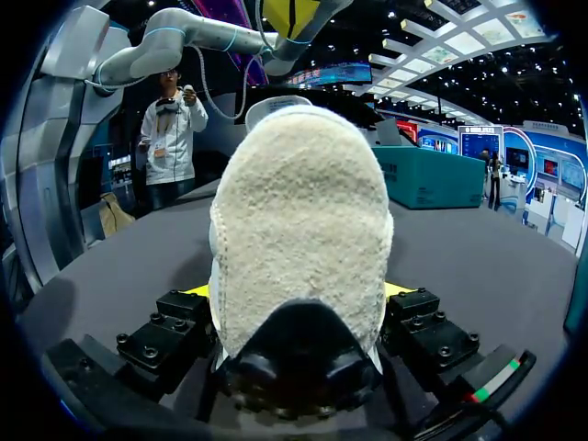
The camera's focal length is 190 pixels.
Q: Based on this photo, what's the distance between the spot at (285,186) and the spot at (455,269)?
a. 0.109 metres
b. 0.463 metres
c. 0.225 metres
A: c.
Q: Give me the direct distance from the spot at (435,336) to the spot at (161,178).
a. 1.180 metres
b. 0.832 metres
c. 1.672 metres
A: c.
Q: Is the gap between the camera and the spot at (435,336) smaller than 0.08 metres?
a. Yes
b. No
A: a.
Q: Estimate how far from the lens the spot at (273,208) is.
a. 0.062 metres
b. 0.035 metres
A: a.
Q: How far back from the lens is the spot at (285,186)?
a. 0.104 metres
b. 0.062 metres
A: b.
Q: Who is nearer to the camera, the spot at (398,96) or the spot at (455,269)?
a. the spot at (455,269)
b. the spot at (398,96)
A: a.
